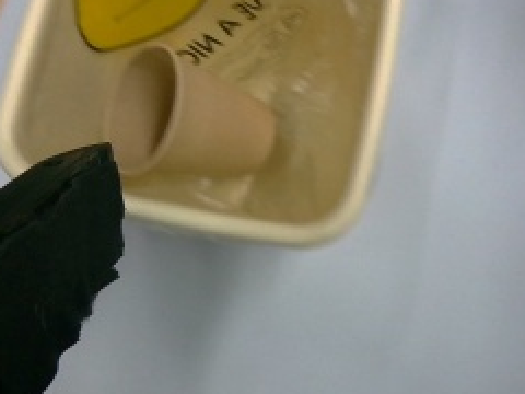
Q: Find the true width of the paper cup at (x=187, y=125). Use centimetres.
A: 5.7cm, roughly.
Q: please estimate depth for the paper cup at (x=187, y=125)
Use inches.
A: Around 9.5in.
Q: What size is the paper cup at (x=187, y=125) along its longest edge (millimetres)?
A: I make the paper cup at (x=187, y=125) about 92mm.
